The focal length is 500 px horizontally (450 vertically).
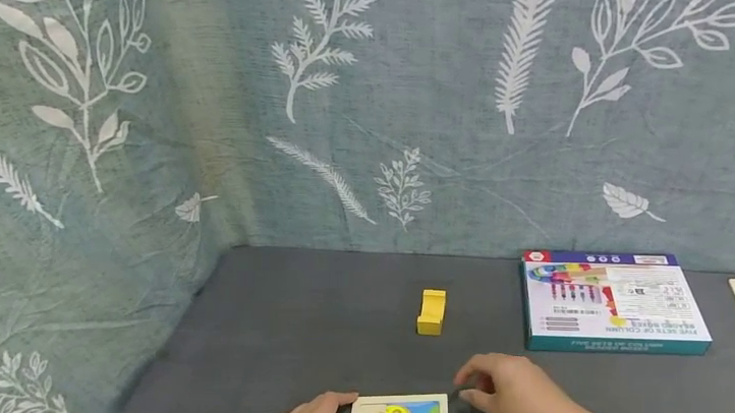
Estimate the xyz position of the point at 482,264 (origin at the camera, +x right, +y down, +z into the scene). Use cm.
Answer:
(16.8, 9.5, 72.5)

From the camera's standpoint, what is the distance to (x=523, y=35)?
20.13 inches

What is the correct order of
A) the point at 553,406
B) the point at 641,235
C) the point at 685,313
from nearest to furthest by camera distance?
the point at 553,406, the point at 685,313, the point at 641,235

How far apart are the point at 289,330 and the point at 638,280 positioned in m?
0.470

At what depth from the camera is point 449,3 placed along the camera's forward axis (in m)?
0.511

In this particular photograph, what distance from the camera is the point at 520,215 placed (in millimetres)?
668

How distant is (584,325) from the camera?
582mm

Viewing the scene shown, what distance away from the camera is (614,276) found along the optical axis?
2.090 feet

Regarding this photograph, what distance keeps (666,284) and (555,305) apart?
0.161 metres

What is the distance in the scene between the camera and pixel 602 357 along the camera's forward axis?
0.568m

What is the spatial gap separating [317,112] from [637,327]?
48.7 cm

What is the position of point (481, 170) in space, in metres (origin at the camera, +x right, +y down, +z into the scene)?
(0.145, -0.051, 0.633)

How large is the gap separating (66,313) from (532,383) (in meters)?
0.451

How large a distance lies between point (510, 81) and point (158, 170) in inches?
15.86

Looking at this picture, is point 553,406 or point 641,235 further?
point 641,235

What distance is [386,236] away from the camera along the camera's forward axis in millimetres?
738

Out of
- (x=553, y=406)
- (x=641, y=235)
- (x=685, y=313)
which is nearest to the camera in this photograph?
(x=553, y=406)

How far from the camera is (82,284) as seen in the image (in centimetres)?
52.7

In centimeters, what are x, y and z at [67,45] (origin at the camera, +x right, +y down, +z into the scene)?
(-23.3, -14.0, 46.0)

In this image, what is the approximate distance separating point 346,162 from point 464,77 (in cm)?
19.8

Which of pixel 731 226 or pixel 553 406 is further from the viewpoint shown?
pixel 731 226

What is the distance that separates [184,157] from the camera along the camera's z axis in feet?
2.147

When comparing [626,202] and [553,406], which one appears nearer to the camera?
[553,406]
